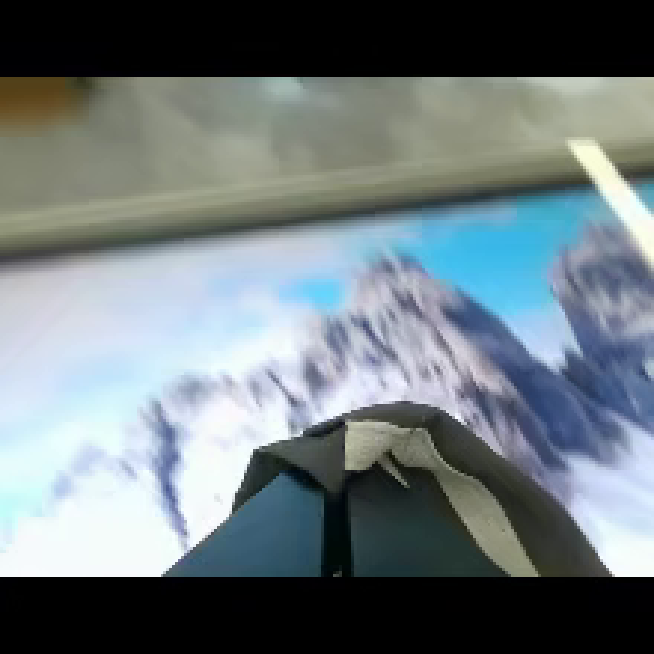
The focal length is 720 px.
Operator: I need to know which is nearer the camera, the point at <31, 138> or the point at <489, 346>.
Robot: Looks like the point at <489, 346>.
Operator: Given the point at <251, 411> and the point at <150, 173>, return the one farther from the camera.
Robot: The point at <150, 173> is further away.
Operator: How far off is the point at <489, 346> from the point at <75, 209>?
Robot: My estimate is 67.9 centimetres.
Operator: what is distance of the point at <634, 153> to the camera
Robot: Looks like 114.5 centimetres.
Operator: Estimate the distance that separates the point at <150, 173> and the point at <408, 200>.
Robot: I get 41.2 centimetres.
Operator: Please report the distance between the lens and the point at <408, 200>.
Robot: 112.0 centimetres from the camera.
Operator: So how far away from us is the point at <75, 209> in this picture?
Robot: Estimated at 112.9 centimetres.
